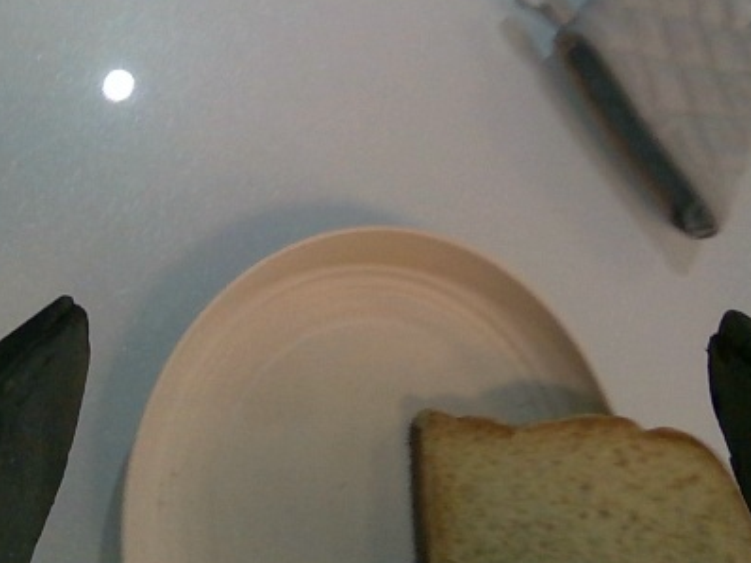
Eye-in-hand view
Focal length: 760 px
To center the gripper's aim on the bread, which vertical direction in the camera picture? down
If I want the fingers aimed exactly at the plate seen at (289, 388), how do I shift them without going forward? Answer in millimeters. 23 mm to the left, then 157 mm down
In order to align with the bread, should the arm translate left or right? right
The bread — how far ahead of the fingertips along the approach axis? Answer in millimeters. 102 mm
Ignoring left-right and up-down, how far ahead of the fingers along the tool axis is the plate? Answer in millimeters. 141 mm
